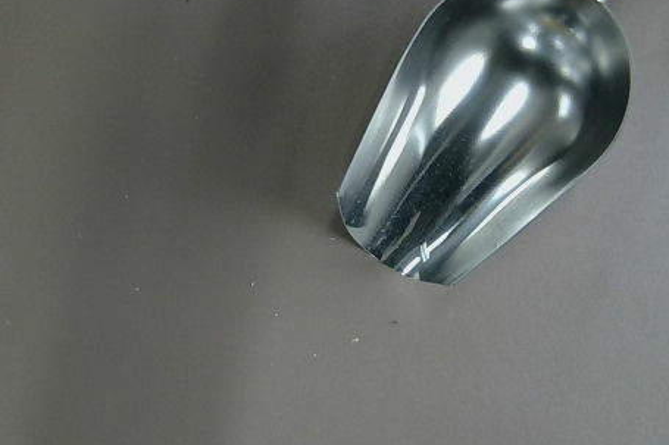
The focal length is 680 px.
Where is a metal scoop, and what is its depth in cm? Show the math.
Position in the image: (503, 103)
Endpoints: (437, 7), (626, 101)
Size in pixels = √((626 − 437)² + (101 − 7)²) = 211 px
Real size ≈ 9.1 cm
Depth = focal length × real size / size in pixels = 680 × 9.1 / 211 = 29.3 cm
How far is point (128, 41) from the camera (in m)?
0.322
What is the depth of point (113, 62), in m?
0.322
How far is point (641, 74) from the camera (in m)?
0.337
